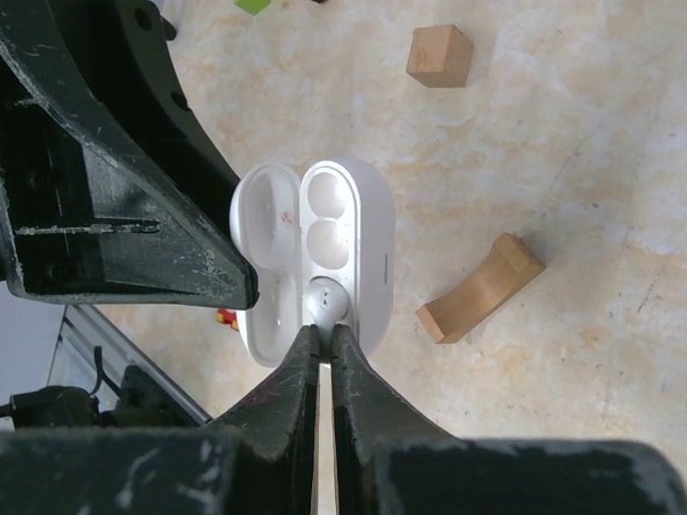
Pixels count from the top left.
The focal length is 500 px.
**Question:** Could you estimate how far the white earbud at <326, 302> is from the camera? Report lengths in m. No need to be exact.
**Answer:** 0.14 meters from the camera.

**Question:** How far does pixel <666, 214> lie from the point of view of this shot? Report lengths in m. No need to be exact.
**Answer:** Approximately 0.25 meters.

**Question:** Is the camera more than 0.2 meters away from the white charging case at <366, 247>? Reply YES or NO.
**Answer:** NO

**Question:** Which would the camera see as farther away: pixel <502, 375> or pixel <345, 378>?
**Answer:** Pixel <502, 375>, I'd say.

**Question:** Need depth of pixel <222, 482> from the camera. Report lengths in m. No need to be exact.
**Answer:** Close to 0.03 meters.

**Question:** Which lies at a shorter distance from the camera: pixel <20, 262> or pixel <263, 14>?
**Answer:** Should be pixel <20, 262>.

